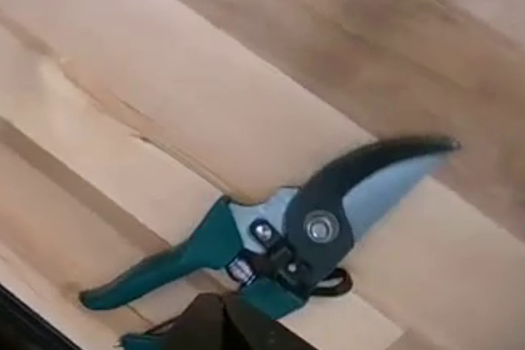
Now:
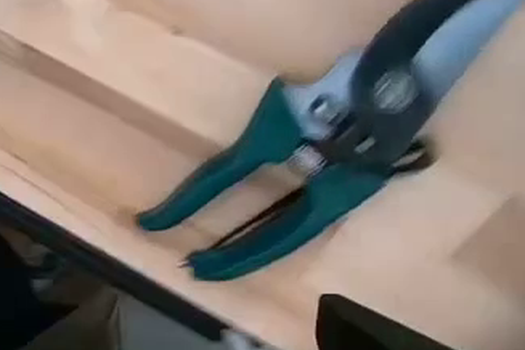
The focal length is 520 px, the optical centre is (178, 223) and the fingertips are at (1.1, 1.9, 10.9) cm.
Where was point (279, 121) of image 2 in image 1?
[222, 233]
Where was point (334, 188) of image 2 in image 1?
[263, 299]
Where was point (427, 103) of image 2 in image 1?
[348, 240]
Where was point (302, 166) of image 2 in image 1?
[240, 273]
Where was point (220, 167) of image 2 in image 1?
[165, 262]
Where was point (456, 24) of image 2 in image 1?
[375, 183]
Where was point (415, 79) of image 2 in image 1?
[338, 220]
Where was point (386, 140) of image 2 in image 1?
[310, 266]
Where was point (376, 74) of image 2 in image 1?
[307, 210]
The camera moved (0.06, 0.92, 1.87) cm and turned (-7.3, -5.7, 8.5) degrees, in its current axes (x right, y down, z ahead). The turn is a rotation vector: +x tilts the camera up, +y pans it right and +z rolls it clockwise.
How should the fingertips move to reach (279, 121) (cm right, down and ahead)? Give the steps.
In image 1: (222, 233)
Lens distortion: small
Corrected for the turn = (222, 233) rotated by (7.3, 5.7, -8.5) degrees = (271, 156)
Disparity in y = 156 − 121 = 35 px
Pixels from centre = 156 − 223 = -67 px
Depth = (focal length × move down − pixels from centre × move ahead) ÷ disparity = (520 × 0.92 − (-67) × 1.87) ÷ 35 = (478.4 − (-125.29)) ÷ 35 = 603.69 ÷ 35 = 17.2 cm
Right of the camera = (x − centre x) × depth ÷ focal length = (279 − 178) × 17.2 ÷ 520 = 3.3 cm
Down from the camera = (y − centre y) × depth ÷ focal length = (121 − 223) × 17.2 ÷ 520 = -3.4 cm
Offset = (right, down, depth) − fingertips = (3.3, -3.4, 17.2) − (1.1, 1.9, 10.9) = (2.2, -5.3, 6.3) cm
Between the fingers? no
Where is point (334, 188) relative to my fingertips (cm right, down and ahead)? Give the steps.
In image 1: (263, 299)
Lens distortion: small
Corrected for the turn = (263, 299) rotated by (7.3, 5.7, -8.5) degrees = (322, 216)
Disparity in y = 216 − 188 = 28 px
Pixels from centre = 216 − 223 = -7 px
Depth = (focal length × move down − pixels from centre × move ahead) ÷ disparity = (520 × 0.92 − (-7) × 1.87) ÷ 28 = (478.4 − (-13.09)) ÷ 28 = 491.49 ÷ 28 = 17.6 cm
Right of the camera = (x − centre x) × depth ÷ focal length = (334 − 178) × 17.6 ÷ 520 = 5.3 cm
Down from the camera = (y − centre y) × depth ÷ focal length = (188 − 223) × 17.6 ÷ 520 = -1.2 cm
Offset = (right, down, depth) − fingertips = (5.3, -1.2, 17.6) − (1.1, 1.9, 10.9) = (4.2, -3.1, 6.7) cm
Between the fingers? no
